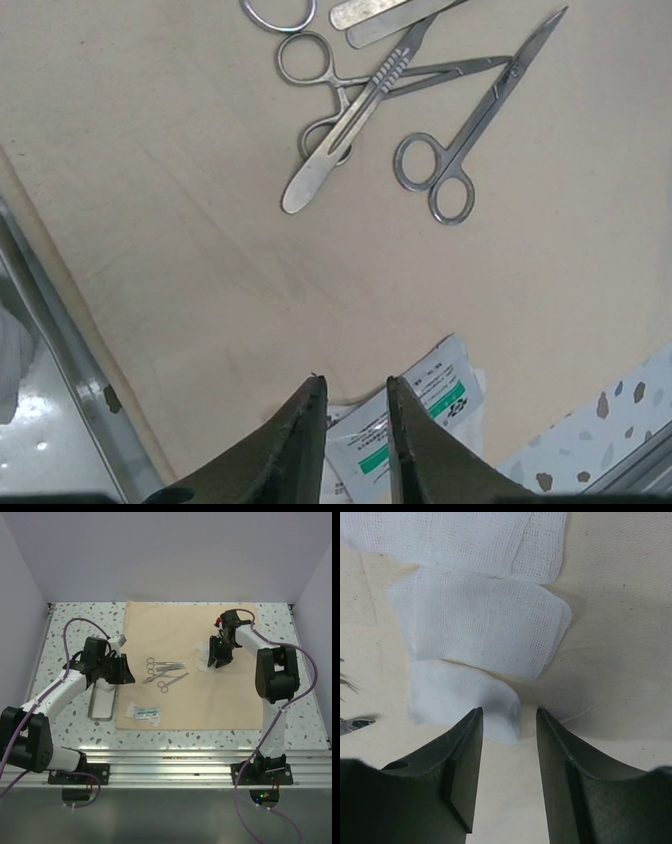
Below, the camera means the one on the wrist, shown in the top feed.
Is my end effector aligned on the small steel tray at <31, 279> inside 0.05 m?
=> no
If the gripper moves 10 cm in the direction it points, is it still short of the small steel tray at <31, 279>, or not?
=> no
